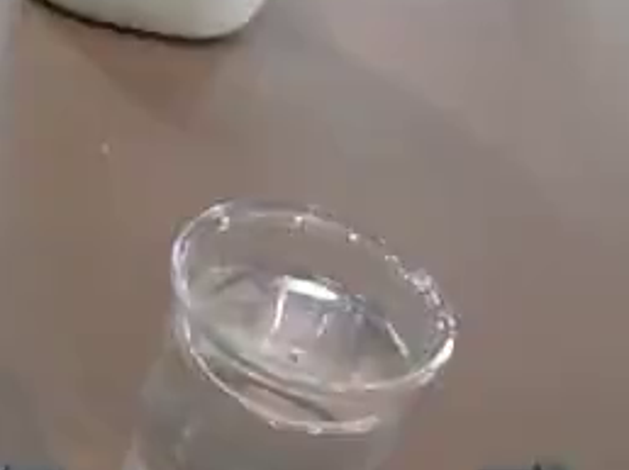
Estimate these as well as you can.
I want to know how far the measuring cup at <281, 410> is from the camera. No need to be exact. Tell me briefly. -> Roughly 17 cm from the viewpoint.
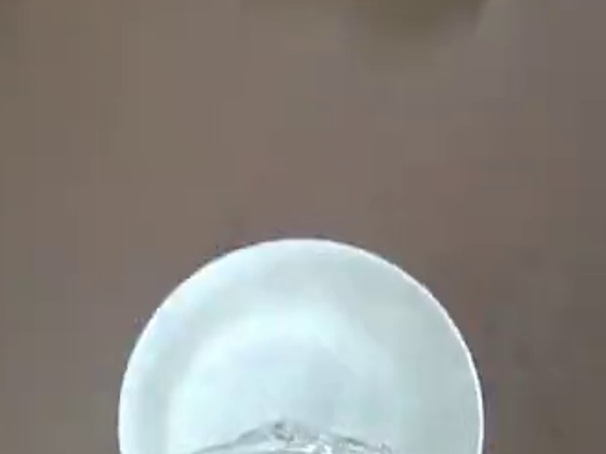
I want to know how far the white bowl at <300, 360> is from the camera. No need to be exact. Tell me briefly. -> Roughly 25 cm from the viewpoint.
